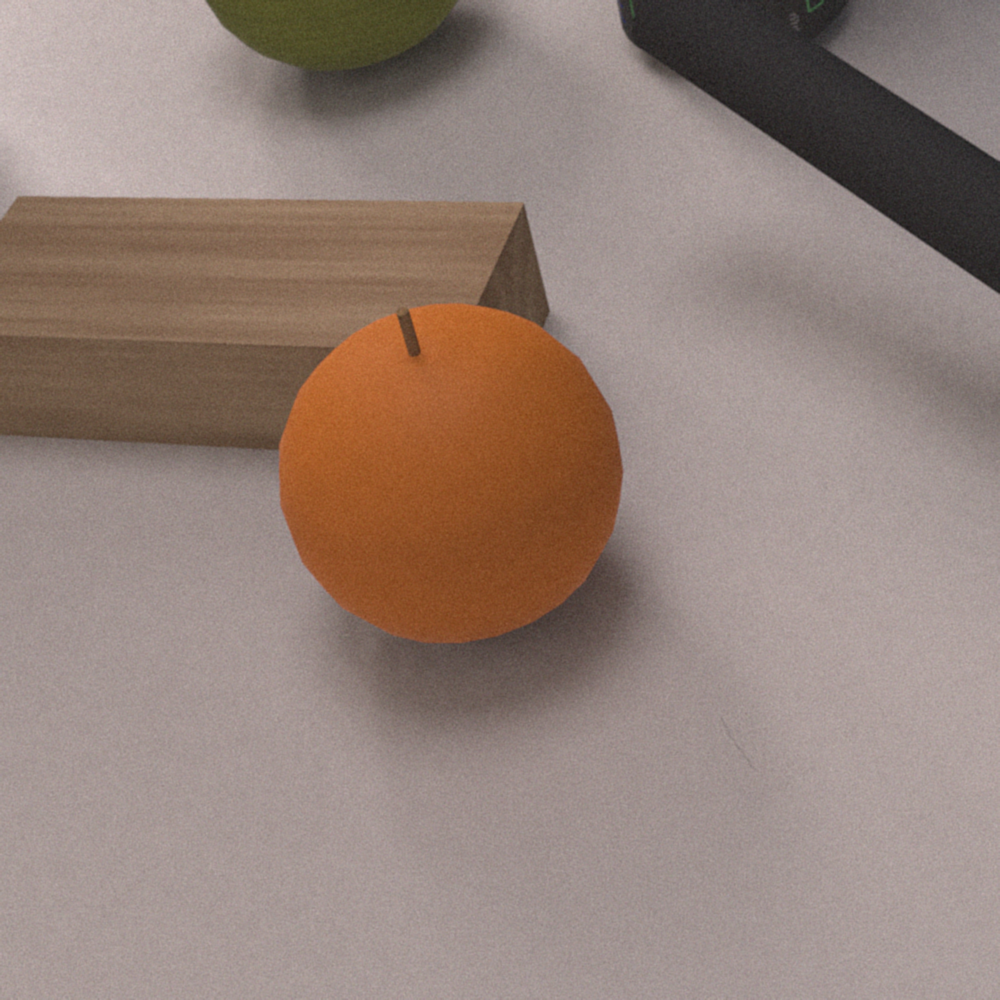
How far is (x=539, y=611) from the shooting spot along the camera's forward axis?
447 mm

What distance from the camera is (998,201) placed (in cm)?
44.4

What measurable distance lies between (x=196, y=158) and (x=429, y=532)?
0.755ft

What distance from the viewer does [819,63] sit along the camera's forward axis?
0.473 meters

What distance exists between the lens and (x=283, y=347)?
0.500 m

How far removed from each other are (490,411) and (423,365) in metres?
0.017

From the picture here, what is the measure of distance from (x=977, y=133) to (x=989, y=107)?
0.011m

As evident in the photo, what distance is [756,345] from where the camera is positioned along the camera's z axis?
0.517m

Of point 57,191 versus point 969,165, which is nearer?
point 969,165

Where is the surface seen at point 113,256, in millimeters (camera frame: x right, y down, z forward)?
(-91, -57, 538)

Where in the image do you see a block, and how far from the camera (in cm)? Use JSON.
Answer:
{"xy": [224, 304], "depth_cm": 51.5}

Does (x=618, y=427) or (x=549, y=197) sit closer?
(x=618, y=427)

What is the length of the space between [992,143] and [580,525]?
18.0cm

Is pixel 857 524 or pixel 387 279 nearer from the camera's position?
pixel 857 524

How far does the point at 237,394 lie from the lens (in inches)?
20.27

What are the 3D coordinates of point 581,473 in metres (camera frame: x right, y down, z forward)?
(0.015, -0.005, 0.435)

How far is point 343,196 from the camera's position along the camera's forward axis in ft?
1.948

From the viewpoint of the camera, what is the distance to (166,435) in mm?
532
